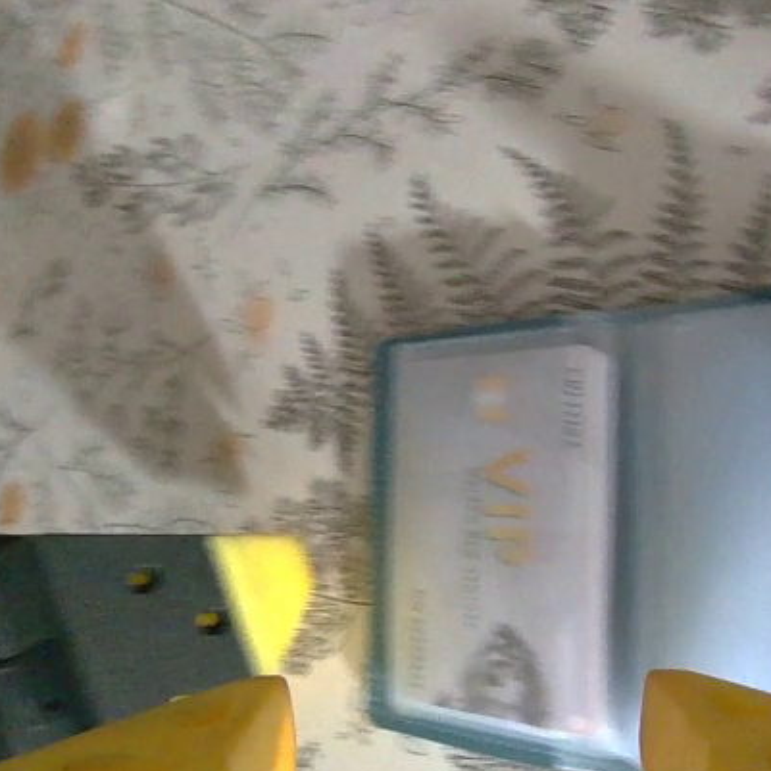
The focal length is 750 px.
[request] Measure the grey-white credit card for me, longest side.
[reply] 8.9 centimetres
